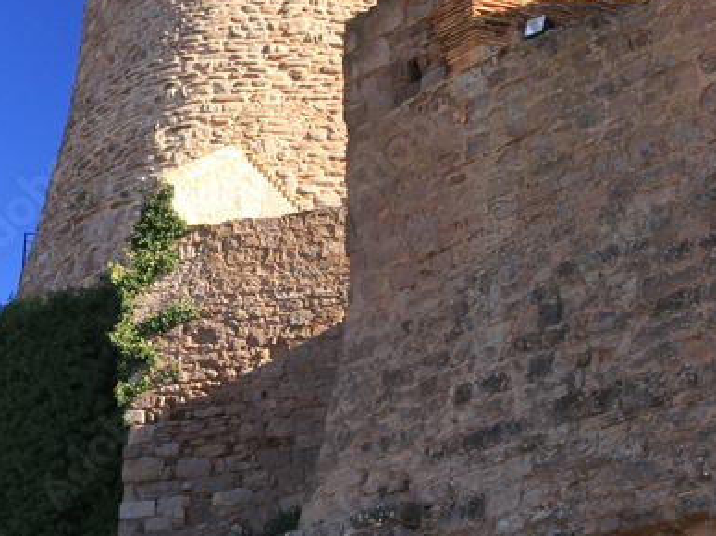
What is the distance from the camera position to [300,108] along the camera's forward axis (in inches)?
805

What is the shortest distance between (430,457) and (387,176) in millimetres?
2170

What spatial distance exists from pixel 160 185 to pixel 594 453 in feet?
34.7

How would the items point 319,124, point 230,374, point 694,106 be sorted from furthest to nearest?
point 319,124
point 230,374
point 694,106

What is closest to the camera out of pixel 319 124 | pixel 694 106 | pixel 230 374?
pixel 694 106

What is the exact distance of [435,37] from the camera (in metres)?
11.4

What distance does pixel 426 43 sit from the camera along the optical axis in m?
11.5

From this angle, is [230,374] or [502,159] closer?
[502,159]

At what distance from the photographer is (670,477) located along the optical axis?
29.2 feet

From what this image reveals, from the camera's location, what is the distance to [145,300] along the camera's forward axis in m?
17.5

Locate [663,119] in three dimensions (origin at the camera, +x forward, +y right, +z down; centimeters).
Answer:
(976, 185, -91)

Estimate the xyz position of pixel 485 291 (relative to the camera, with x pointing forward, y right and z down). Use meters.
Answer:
(10.44, 0.83, 0.15)

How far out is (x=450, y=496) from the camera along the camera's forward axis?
33.0 ft

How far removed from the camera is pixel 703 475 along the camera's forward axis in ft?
28.7

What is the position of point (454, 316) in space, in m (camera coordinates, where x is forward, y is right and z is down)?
(10.59, 0.63, 0.32)

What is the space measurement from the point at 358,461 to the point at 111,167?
33.6ft

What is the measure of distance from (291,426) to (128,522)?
77.3 inches

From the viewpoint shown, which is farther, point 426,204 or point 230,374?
point 230,374

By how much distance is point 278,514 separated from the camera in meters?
14.8

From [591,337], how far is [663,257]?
0.65 metres

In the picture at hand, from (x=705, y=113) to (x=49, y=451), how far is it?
9.80 m

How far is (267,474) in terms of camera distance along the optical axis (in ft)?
52.3

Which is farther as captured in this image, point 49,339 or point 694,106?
point 49,339
